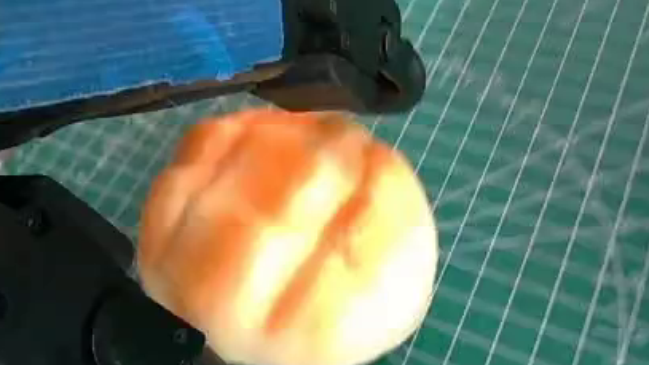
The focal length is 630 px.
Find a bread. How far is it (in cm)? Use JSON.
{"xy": [291, 235], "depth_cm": 14.6}
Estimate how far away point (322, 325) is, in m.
0.143
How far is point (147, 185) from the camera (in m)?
0.215
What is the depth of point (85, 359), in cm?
8.8
